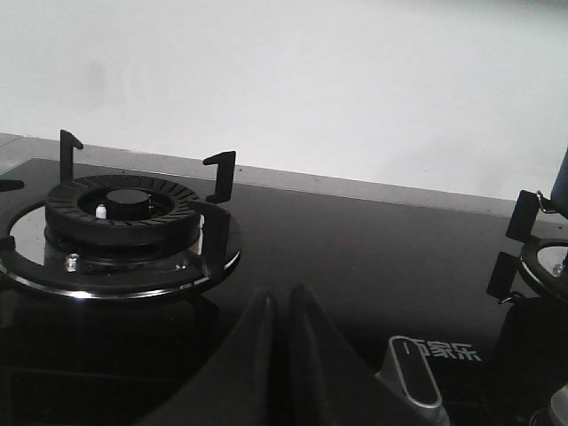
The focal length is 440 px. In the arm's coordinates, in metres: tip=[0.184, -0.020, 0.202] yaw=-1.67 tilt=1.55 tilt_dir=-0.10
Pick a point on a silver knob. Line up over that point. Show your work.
Silver knob: at (415, 382)
Where the gripper would land: below the picture
Gap right in the picture ~ 0.063 m
Gap up in the picture ~ 0.043 m
Picture right, in the arm's axes = (cos(yaw), sin(yaw)) = (cos(-1.67), sin(-1.67)) = (-0.099, -0.995)
Picture up, in the arm's axes = (-sin(yaw), cos(yaw)) = (0.995, -0.099)
Move = gap right * picture right + gap up * picture up = 0.063 * (-0.099, -0.995) + 0.043 * (0.995, -0.099) = (0.037, -0.067) m
Goal = tip + move = (0.184, -0.020) + (0.037, -0.067) = (0.221, -0.087) m
Length of the move = sqrt(0.037**2 + (-0.067)**2) = 0.077 m
Lined up before moving (within 0.02 m)? 0.077 >= 0.02, so no
